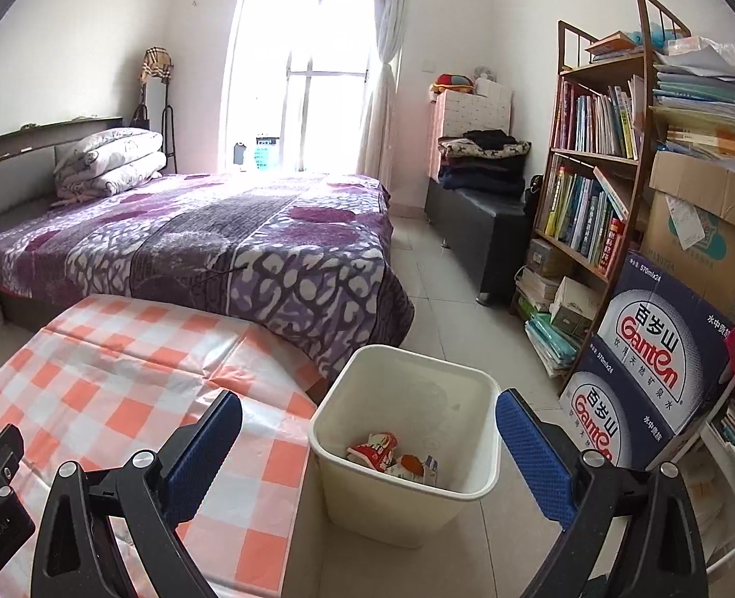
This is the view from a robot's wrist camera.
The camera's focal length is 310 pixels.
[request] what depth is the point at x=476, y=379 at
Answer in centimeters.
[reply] ~44.1 centimeters
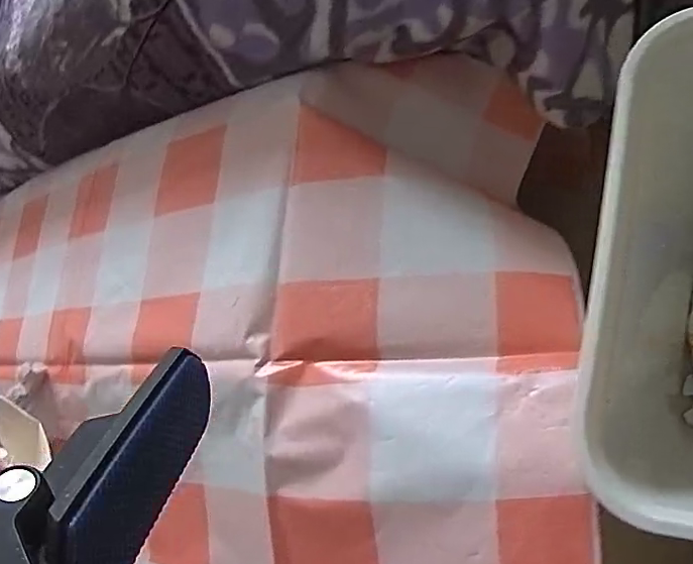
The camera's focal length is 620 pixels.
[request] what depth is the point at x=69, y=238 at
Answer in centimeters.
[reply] ~45.8 centimeters
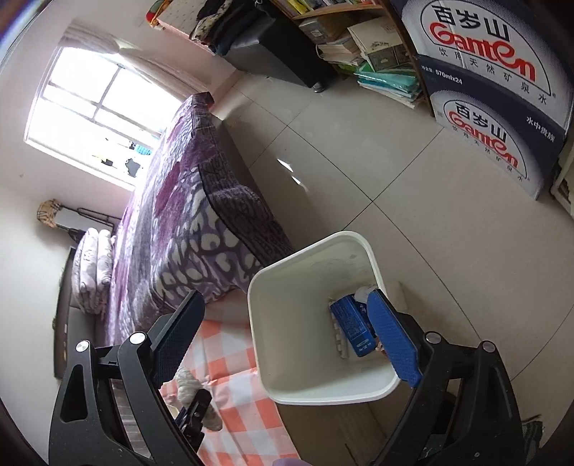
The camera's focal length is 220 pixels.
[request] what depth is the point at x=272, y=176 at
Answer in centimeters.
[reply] ~86.8 centimeters
